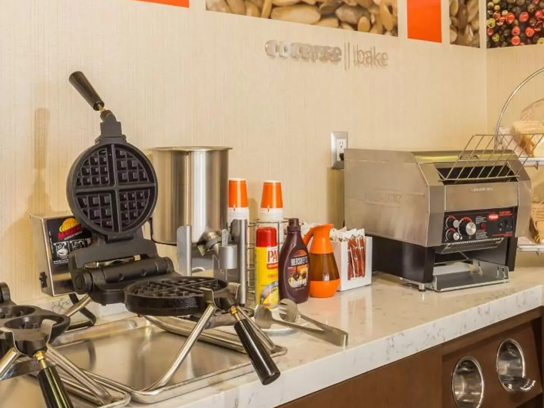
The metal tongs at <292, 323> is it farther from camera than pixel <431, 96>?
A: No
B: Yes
A
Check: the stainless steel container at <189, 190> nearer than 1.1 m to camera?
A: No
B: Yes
A
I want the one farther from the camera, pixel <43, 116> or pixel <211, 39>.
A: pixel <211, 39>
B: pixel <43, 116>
A
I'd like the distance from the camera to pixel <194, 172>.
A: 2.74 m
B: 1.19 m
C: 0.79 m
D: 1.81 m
D
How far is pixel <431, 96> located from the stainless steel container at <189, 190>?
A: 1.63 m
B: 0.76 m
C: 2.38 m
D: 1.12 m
D
